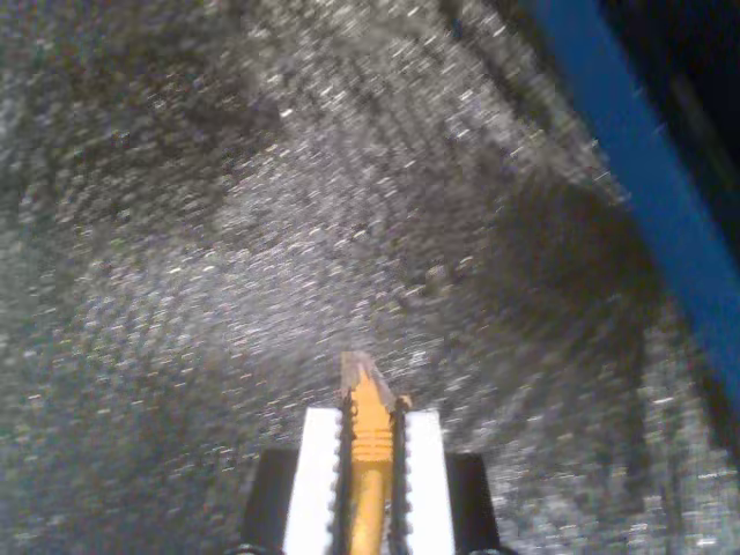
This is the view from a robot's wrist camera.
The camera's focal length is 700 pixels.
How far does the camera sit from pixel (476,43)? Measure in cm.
about 48.5 cm
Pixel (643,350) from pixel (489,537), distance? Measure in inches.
about 11.6 in
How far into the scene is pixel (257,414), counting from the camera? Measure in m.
about 0.409 m
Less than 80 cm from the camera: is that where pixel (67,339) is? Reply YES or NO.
YES
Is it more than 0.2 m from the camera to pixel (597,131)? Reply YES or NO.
YES
